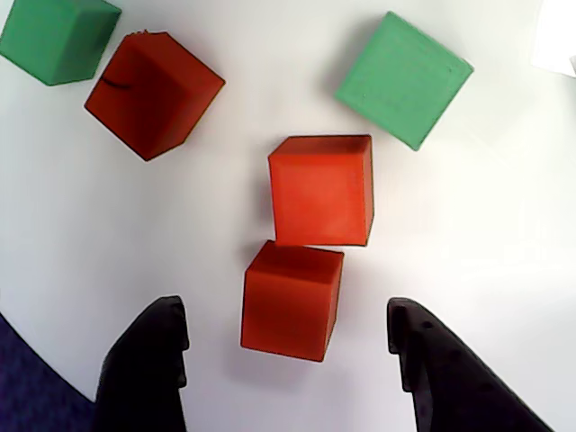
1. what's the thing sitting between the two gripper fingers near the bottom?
it's a red cube.
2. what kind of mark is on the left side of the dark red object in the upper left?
a dark, curved line
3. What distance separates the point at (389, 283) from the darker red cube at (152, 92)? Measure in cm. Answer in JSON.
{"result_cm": 7.8}
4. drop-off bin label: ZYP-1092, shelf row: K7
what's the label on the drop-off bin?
the drop-off bin label is ZYP-1092.
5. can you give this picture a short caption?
gripper over red and green blocks
